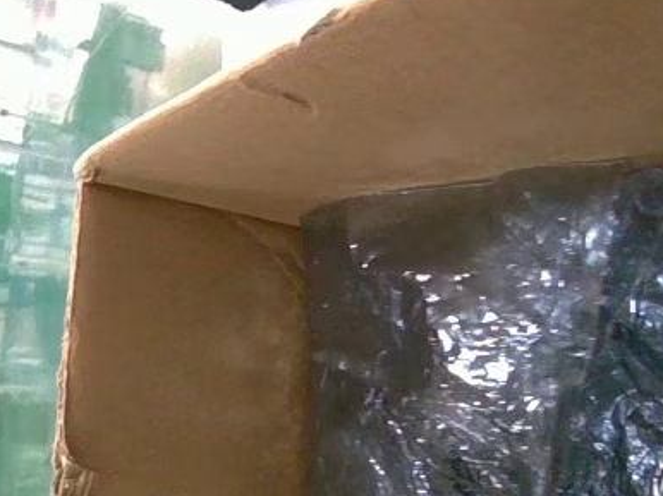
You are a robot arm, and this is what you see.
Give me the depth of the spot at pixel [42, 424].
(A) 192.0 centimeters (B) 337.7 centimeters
(B)
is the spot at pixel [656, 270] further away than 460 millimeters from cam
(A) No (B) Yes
(A)
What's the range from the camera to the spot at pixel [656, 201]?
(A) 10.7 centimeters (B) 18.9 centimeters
(B)
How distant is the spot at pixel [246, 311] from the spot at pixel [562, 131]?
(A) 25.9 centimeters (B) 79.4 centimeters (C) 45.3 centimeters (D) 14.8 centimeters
(D)
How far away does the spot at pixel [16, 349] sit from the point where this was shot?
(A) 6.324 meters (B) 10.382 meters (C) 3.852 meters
(C)
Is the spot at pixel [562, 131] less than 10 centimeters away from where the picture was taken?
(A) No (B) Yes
(A)
